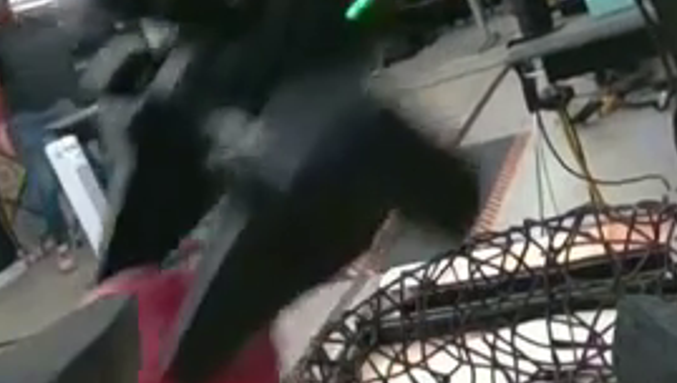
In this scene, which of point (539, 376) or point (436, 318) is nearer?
point (539, 376)

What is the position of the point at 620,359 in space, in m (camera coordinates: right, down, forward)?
(0.037, 0.022, 0.108)

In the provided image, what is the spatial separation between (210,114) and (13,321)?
462.9cm

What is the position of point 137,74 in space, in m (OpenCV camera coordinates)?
(-0.078, -0.045, 0.311)

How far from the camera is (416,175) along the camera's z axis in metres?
0.22

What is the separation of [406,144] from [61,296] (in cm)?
467.7

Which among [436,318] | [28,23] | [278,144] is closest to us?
[278,144]

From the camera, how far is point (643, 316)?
101 millimetres

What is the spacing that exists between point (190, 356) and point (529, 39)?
102.9 centimetres

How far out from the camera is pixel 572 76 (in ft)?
3.79

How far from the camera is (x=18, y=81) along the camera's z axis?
4147 mm

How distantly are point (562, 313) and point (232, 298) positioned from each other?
50.7 centimetres

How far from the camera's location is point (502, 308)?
73.2cm

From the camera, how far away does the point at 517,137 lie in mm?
3955

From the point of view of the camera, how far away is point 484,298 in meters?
0.77

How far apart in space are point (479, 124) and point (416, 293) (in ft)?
11.89

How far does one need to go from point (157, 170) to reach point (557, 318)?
0.47m

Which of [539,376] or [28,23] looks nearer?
[539,376]

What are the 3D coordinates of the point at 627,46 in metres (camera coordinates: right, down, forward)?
(0.382, -0.191, 1.090)

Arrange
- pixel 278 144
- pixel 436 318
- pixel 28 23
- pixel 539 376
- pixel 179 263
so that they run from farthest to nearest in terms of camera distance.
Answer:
pixel 28 23 → pixel 436 318 → pixel 539 376 → pixel 179 263 → pixel 278 144

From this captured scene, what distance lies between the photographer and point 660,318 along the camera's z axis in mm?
97

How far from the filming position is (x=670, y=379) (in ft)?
0.31
